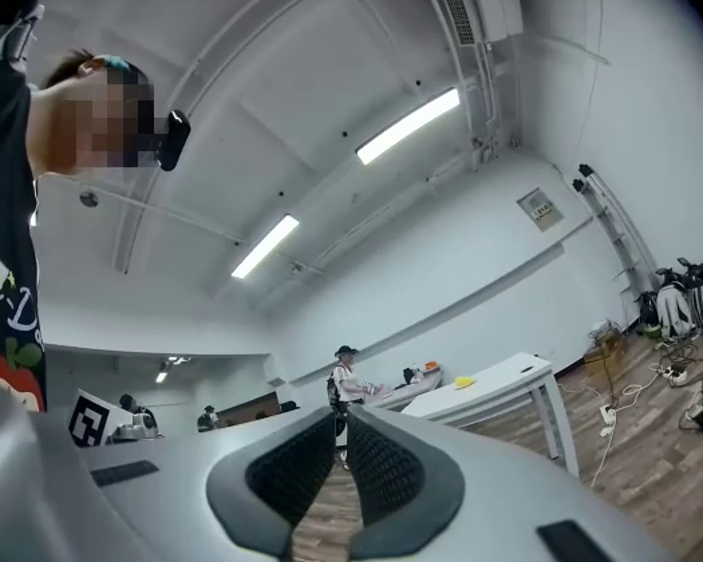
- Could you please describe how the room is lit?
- The room is lit by bright, elongated light fixtures on the ceiling.
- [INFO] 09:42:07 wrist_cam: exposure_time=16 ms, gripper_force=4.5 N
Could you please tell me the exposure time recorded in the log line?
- 16 ms
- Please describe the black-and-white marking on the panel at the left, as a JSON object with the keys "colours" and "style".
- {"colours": ["black", "white"], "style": "blocky square marker"}
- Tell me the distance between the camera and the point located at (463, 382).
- approximately 1.03 metres
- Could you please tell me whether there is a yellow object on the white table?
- Yes, there is a small yellow object on the white table.
